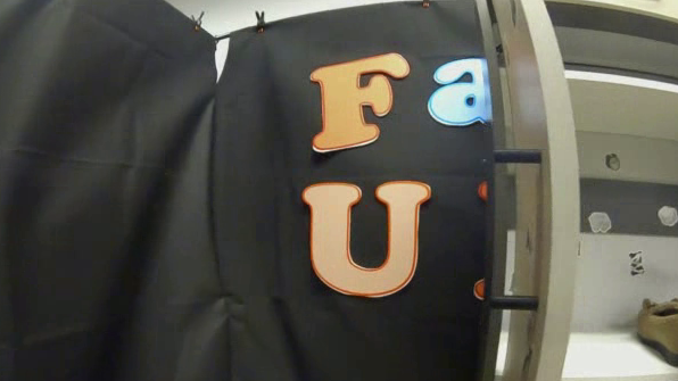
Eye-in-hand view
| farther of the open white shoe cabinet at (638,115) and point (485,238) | point (485,238) |
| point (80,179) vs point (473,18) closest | point (80,179) |
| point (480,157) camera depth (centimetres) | 92.7 |
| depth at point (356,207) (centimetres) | 102.3 |
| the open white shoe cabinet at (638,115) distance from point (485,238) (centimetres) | 53.0 |
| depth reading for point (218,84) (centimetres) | 126.8 |
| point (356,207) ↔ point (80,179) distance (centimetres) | 74.1 |
